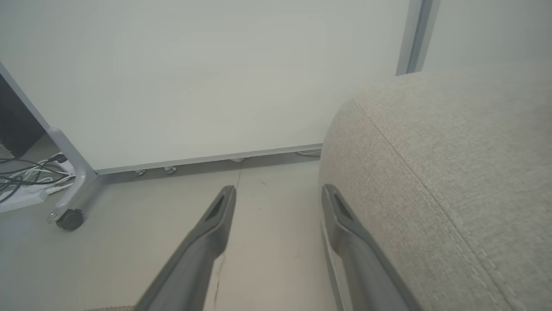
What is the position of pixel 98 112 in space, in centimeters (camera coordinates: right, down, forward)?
(-46.2, -10.9, 54.9)

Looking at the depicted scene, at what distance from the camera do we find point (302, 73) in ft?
1.713

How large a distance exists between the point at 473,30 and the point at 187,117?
2.397 feet

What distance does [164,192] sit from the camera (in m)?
0.659

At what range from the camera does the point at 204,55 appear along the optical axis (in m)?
0.481

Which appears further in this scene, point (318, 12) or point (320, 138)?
point (320, 138)

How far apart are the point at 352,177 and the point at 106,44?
56.6 cm

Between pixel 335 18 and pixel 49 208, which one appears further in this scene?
pixel 49 208

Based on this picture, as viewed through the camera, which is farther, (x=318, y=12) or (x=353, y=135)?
(x=318, y=12)

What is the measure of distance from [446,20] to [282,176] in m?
0.547

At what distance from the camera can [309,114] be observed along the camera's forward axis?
59.4 centimetres

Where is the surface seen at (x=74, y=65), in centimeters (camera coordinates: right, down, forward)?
(-45.7, -20.4, 46.9)

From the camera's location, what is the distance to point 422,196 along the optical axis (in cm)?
13.8

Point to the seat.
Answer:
(453, 151)

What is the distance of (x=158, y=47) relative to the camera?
46.3cm

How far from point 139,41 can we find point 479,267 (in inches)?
23.90

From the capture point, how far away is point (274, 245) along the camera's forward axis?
47.2cm

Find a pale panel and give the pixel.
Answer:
(215, 86)

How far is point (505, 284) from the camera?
89mm
